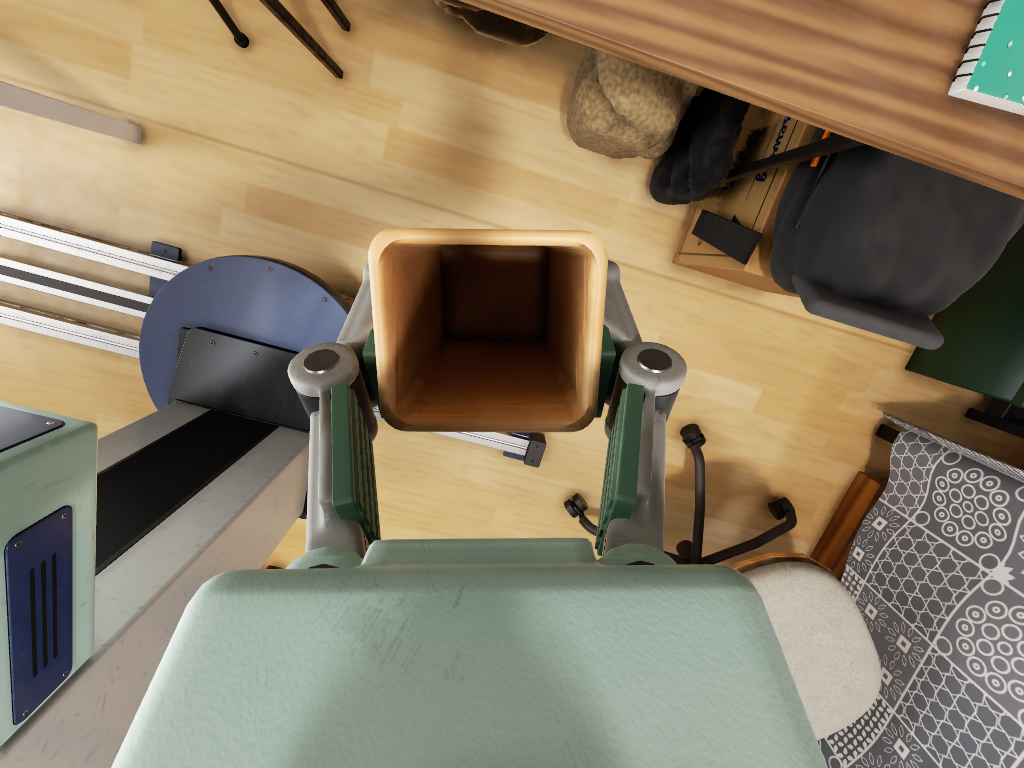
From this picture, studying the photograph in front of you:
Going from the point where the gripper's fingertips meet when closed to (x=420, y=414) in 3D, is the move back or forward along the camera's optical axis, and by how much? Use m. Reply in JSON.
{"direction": "back", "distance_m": 0.028}

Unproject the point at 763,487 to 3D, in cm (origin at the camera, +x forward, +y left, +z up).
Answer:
(122.3, -68.7, -28.3)

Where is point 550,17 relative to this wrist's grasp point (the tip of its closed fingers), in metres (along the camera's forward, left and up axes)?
(0.142, -0.030, 0.206)

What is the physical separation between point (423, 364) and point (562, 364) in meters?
0.04

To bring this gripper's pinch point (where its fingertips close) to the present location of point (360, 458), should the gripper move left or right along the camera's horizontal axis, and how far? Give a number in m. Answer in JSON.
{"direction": "left", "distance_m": 0.024}

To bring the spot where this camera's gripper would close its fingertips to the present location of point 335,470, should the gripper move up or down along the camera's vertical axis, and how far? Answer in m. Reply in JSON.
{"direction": "down", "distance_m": 0.036}

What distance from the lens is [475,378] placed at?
0.448ft

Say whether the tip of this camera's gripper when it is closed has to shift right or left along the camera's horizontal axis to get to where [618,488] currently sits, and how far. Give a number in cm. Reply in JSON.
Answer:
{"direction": "right", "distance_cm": 2.5}

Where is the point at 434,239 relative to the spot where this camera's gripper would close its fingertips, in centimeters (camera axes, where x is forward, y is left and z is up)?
(-4.3, 1.0, 0.9)

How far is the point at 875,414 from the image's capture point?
1165 millimetres

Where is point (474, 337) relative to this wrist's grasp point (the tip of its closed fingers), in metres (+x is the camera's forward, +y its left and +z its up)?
(0.054, 0.010, -0.001)

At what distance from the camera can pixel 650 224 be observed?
1015mm

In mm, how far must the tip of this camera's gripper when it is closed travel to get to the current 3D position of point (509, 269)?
54

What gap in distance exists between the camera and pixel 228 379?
83.9cm

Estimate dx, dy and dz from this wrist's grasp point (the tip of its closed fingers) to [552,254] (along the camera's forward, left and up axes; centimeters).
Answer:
(3.6, -2.1, 2.9)

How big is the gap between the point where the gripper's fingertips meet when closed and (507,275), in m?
0.05

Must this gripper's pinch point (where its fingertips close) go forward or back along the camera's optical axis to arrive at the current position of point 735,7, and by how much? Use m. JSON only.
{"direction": "forward", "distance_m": 0.142}

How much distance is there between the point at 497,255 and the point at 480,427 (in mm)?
98

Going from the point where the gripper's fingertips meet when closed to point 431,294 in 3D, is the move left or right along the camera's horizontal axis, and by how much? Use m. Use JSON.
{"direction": "left", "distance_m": 0.022}

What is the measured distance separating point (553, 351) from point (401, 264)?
71mm
